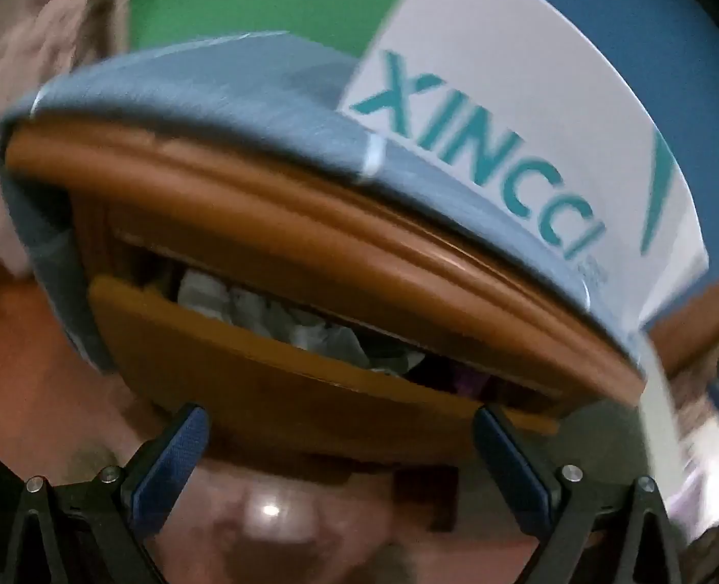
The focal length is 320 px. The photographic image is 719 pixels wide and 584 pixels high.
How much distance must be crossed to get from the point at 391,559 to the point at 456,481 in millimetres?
100

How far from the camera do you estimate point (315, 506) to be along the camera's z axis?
18.5cm

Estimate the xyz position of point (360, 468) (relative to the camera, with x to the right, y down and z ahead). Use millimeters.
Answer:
(2, 136, 216)

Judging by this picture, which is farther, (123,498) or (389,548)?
(389,548)

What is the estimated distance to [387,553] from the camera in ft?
0.597

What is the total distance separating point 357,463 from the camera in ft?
0.713

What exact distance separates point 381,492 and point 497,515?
120 millimetres

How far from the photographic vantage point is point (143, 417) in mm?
160

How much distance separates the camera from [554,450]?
0.295m

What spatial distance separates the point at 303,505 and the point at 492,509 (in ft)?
0.568

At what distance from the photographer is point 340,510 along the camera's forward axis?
0.624 feet

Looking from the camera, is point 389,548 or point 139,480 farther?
point 389,548

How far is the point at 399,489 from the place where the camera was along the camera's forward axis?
8.65 inches

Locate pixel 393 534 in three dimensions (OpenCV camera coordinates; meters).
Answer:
(0.030, 0.189, 0.194)

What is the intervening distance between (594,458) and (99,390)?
0.469 meters

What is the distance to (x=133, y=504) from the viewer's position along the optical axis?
0.147ft

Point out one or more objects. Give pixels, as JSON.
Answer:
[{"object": "drawer", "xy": [251, 367]}]
